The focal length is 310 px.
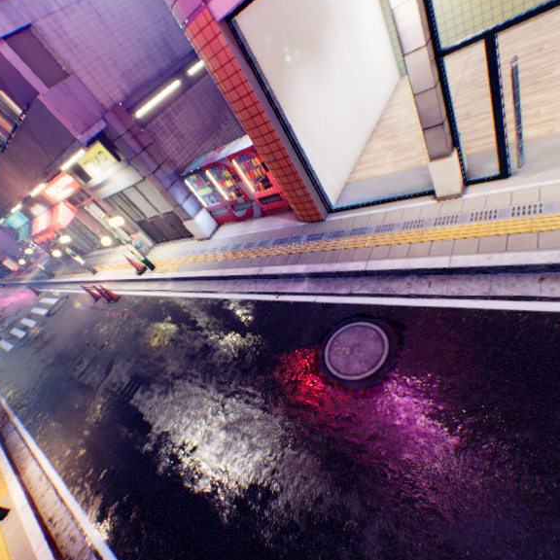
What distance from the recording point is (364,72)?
30.5 ft

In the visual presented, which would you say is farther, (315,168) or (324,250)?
(315,168)

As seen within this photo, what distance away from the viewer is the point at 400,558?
10.1 ft

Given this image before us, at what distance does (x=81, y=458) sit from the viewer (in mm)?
6645

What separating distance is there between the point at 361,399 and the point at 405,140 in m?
6.83

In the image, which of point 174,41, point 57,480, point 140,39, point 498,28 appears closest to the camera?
point 498,28

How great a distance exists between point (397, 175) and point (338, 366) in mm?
4795

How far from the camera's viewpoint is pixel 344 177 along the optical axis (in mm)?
8368

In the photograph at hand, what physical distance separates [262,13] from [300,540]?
8.50 meters

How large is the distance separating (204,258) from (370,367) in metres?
6.65

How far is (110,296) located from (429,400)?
11531 mm

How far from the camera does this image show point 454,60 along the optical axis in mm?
9932

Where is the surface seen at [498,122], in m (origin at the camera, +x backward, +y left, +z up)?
(-4.91, -3.34, 2.40)

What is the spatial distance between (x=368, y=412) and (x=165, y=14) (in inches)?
482

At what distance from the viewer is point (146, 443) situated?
5930 millimetres

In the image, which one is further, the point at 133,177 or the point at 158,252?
the point at 158,252

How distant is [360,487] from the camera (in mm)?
3655

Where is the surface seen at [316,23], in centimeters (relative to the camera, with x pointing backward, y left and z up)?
(-743, -84, 598)

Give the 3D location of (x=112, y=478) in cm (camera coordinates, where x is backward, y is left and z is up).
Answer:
(-577, 320, -379)

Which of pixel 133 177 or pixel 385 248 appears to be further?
pixel 133 177

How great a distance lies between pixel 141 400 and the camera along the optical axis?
6934 mm

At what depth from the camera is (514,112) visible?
4642 millimetres

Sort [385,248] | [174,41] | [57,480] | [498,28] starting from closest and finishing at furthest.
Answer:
[498,28]
[385,248]
[57,480]
[174,41]
